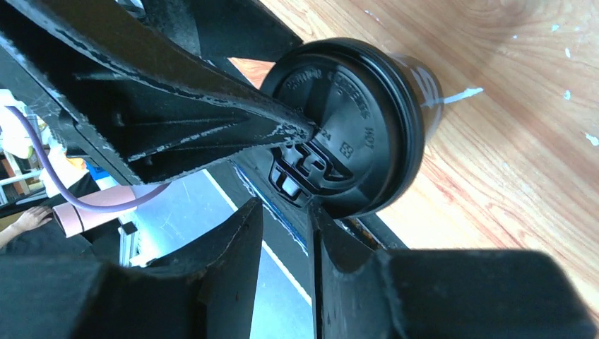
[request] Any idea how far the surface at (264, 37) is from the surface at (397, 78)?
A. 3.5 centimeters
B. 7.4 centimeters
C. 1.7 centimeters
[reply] B.
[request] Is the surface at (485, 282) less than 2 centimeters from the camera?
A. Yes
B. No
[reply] B.
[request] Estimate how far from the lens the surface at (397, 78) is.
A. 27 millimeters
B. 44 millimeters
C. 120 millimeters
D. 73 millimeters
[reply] C.
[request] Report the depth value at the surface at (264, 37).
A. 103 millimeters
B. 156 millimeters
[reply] B.
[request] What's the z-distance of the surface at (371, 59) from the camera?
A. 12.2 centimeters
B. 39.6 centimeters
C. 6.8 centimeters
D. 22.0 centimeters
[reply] A.
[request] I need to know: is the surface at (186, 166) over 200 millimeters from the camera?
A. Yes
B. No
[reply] B.
